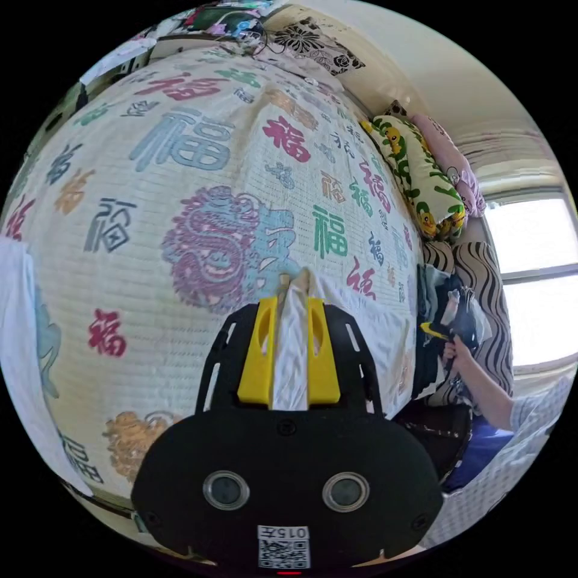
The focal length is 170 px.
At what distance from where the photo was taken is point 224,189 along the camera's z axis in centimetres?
20.5

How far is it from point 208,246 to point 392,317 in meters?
0.50

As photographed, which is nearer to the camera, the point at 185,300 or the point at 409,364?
the point at 185,300

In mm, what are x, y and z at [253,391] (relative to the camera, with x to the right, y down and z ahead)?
(-16, 39, 63)

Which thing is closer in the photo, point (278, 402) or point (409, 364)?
point (278, 402)

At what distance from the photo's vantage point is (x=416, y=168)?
2.244ft

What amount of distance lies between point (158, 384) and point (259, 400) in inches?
7.12

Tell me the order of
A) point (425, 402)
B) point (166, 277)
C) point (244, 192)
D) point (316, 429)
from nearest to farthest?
point (316, 429), point (166, 277), point (244, 192), point (425, 402)

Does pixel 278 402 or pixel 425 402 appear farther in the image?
pixel 425 402

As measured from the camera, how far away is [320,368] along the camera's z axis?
7.2 cm

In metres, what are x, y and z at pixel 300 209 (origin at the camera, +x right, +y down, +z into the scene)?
(0.015, -0.156, 0.285)

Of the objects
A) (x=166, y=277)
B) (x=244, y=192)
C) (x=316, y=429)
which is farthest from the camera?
(x=244, y=192)

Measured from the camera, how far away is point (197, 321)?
0.599ft

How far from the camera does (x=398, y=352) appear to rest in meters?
0.48

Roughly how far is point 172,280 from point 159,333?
0.204ft

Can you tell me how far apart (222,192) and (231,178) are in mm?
33

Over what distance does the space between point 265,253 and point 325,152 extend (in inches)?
15.06

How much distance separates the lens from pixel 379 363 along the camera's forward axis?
39.8 centimetres

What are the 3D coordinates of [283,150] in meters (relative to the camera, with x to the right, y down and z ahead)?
(-0.016, -0.304, 0.277)

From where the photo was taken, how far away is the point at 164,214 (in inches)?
6.23

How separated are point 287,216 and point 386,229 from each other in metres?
0.43

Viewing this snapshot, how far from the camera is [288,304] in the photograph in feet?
0.82

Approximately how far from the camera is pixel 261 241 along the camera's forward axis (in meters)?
0.23
